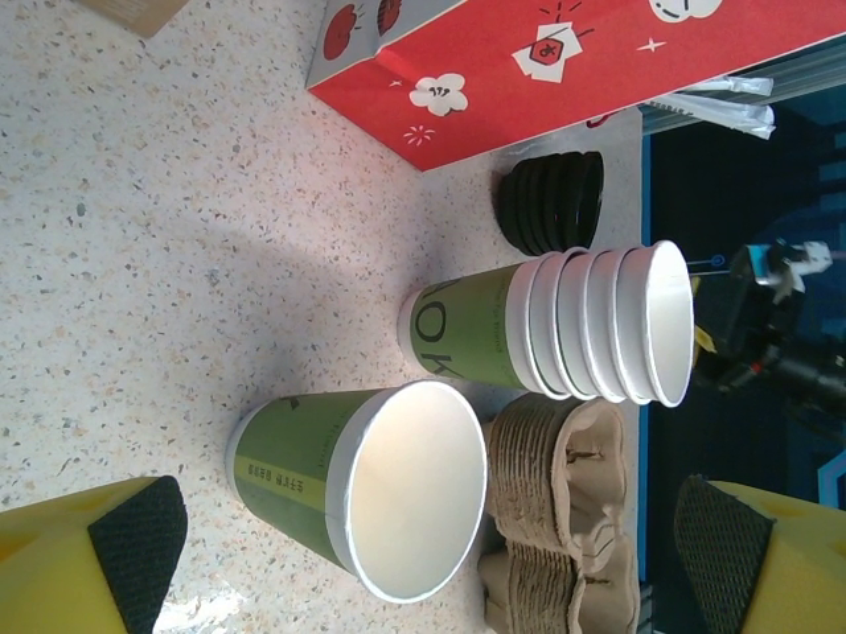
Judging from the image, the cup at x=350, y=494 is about 115 mm long.
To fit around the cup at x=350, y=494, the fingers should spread 80 mm.
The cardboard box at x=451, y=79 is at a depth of 299 mm.
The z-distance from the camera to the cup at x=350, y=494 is 180 mm.
